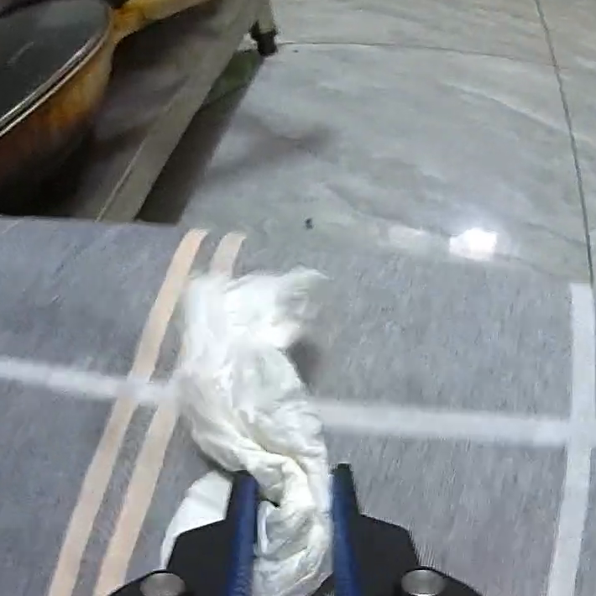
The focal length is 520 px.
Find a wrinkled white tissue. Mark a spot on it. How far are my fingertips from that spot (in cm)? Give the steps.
Where the fingertips would meet: pixel (299, 502), depth: about 12.9 cm
Wrinkled white tissue: pixel (249, 413), depth: about 12.8 cm
Forward = object depth - fingertip depth = 12.8 - 12.9 = -0.1 cm
Right of the fingertips: about -1.2 cm
Down from the fingertips: about -2.3 cm
Total distance = sqrt(forward^2 + right^2 + down^2) = sqrt((-0.1)^2 + (-1.2)^2 + (-2.3)^2) = 2.6 cm
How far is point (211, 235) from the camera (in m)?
0.177
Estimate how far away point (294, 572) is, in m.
0.110
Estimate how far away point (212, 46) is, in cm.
49.3
